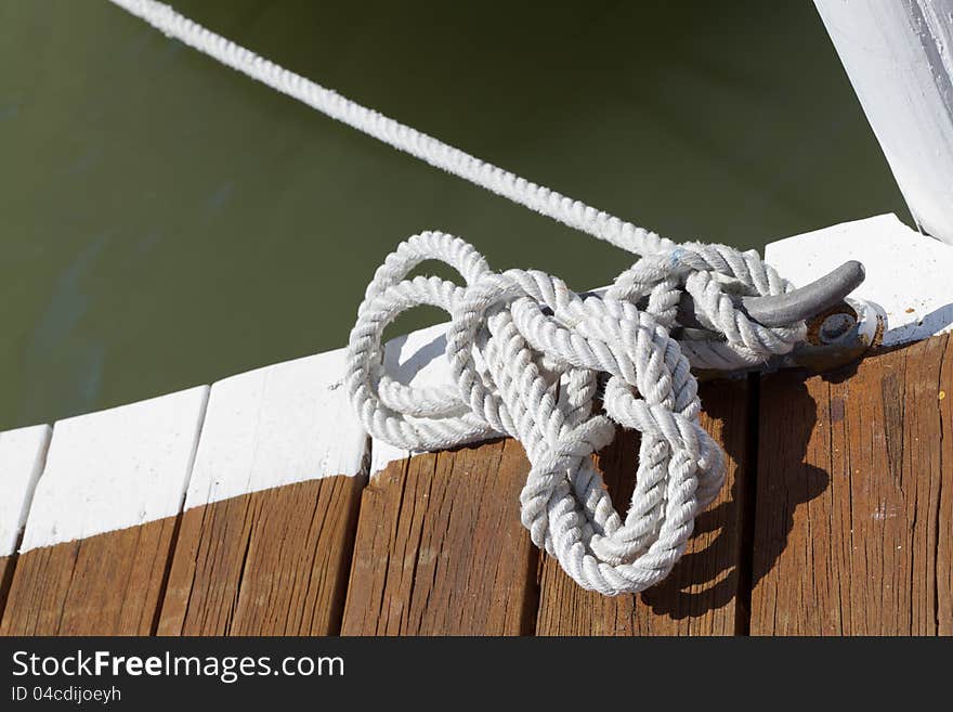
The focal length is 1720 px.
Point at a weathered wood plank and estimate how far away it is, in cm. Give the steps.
Pixel: (271, 505)
Edges: (236, 633), (310, 358)
Span in the image = sqrt((310 - 236)^2 + (633 - 358)^2) = 285 px
Actual span: about 23.0 cm
Distance = focal length * actual span / span in the image = 1720 * 23.0 / 285 = 138.8 cm
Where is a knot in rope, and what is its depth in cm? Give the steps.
Pixel: (561, 382)
Edges: (353, 329), (717, 443)
Span in the image = sqrt((717 - 353)^2 + (443 - 329)^2) = 381 px
Actual span: about 27.5 cm
Distance = focal length * actual span / span in the image = 1720 * 27.5 / 381 = 124.1 cm
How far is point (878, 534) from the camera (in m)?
1.20
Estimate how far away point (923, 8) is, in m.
1.14
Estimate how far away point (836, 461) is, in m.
1.24
